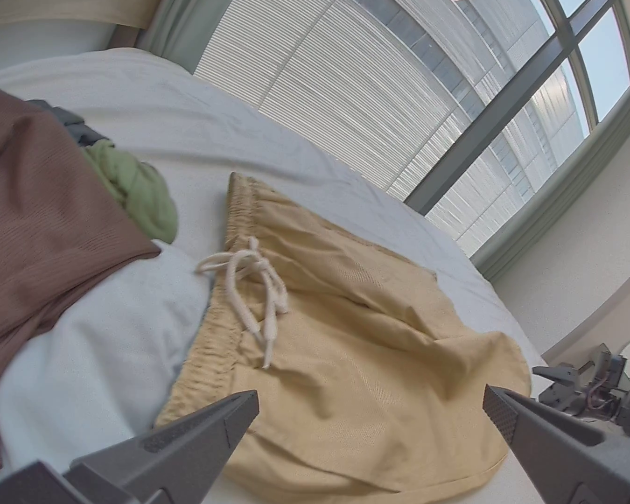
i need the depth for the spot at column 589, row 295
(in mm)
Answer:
1038 millimetres.
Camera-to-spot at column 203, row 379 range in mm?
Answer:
127 millimetres.
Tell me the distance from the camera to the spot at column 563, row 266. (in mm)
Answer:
1251 millimetres.
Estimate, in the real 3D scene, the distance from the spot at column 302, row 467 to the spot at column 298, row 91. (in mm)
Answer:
1211 millimetres.
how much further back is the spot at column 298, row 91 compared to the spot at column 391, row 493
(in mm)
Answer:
857 millimetres.
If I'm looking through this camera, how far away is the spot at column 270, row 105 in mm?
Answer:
1002 millimetres.
